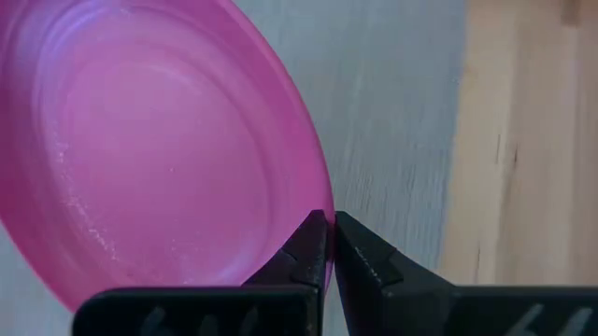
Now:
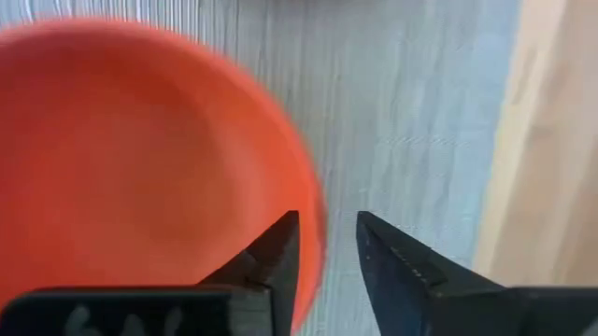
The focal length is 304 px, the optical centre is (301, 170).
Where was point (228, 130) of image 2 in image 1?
hidden
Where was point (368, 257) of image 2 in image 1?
on the gripper
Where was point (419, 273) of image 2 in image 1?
on the gripper
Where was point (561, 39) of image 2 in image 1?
[509, 241]
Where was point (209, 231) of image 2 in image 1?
out of view
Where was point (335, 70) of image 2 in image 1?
hidden
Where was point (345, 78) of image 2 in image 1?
hidden
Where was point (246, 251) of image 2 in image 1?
on the gripper
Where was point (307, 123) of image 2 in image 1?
hidden
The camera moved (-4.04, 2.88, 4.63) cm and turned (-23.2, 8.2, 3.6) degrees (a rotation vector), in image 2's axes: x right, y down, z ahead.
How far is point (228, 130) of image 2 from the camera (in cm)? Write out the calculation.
Match in image 1: hidden, so can't triangulate
Depth by eye ~ 15.9 cm
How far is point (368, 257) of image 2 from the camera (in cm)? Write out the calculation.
Match in image 1: it moves with the camera, so can't triangulate
Depth by eye ~ 9.1 cm
